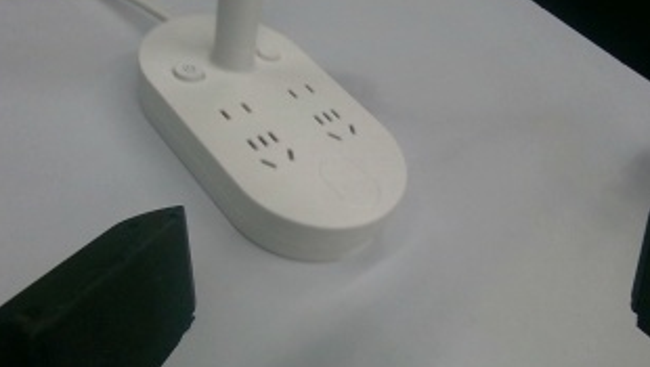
closer to viewer point <292, 365> vs point <233, 122>:
point <292, 365>
camera-to-point <468, 267> distance:
25.4 centimetres
point <5, 7> camera range:
30.3 centimetres
point <112, 72> depth:
28.8 centimetres
deeper object, point <502, 361> vs point <290, 89>:
point <290, 89>
est. distance point <502, 361> to point <233, 122>:
18.3 centimetres
